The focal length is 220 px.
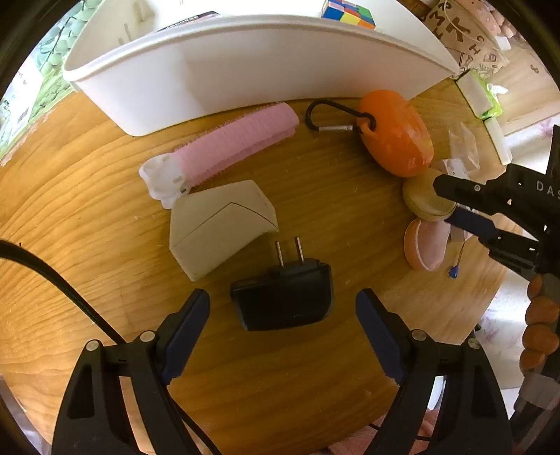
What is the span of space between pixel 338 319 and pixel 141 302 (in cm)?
13.6

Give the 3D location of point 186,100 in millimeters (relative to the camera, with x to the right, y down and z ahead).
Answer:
(-58, -81, 103)

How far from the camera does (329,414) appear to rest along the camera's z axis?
134mm

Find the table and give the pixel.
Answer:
(87, 195)

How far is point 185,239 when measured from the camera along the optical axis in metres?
0.10

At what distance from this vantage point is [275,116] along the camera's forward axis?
12.1 centimetres

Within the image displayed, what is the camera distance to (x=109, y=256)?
0.11 meters

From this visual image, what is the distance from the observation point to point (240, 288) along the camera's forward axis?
10.8cm

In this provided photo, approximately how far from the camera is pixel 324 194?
5.80 inches

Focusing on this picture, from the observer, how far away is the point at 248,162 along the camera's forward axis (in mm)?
137

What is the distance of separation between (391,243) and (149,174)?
0.573ft

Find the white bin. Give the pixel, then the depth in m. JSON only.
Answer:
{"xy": [224, 66], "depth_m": 0.085}

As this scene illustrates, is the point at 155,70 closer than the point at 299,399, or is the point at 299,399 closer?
the point at 155,70

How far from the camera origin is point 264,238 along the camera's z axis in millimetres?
135

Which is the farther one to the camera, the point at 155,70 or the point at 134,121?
the point at 134,121

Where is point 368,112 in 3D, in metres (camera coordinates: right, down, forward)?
(0.060, -0.084, 0.123)

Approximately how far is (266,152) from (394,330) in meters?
0.13

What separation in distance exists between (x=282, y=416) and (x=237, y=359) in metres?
0.07

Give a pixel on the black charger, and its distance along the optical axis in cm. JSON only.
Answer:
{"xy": [281, 299], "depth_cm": 11.1}

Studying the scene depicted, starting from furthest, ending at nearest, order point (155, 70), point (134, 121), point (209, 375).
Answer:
point (209, 375) → point (134, 121) → point (155, 70)
